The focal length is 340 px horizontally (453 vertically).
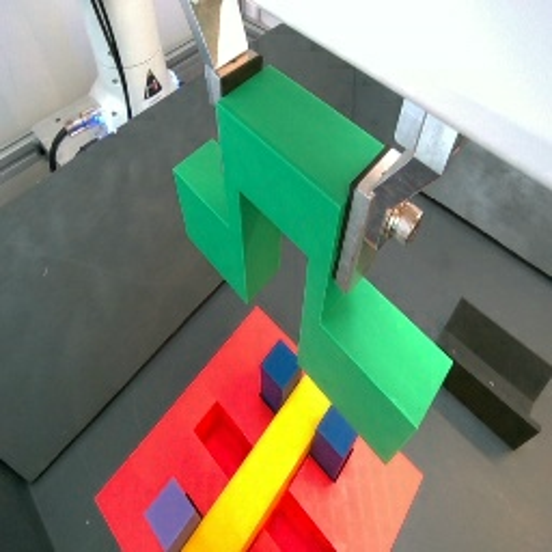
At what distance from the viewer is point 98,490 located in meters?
0.376

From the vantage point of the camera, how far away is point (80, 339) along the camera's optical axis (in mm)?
399

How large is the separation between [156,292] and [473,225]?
511mm

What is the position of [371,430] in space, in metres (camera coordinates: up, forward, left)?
(-0.058, 0.171, -0.052)

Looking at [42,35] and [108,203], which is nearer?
[108,203]

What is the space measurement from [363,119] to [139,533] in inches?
23.84

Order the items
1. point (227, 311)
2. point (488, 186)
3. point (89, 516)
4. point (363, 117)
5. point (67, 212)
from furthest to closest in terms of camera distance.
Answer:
point (363, 117)
point (488, 186)
point (227, 311)
point (67, 212)
point (89, 516)

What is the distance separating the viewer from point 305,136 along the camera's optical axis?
0.438ft

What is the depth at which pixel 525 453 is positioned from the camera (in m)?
0.393

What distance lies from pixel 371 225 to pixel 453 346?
1.321ft

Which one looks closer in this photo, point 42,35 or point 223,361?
point 223,361

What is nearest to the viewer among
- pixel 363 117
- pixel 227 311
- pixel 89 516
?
pixel 89 516

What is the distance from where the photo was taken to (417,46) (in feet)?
0.214

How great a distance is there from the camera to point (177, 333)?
471 mm

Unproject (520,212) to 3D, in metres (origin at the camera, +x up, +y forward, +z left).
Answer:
(0.075, 0.509, -0.382)

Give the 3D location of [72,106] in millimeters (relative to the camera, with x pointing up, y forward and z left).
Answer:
(275, 712, 420)

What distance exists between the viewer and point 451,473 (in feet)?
1.257

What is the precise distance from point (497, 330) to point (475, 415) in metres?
0.087

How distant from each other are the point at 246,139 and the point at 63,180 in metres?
0.338

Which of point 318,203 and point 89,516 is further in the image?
point 89,516

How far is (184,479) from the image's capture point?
1.086 ft

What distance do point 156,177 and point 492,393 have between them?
17.83 inches

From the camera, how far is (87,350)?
15.87 inches
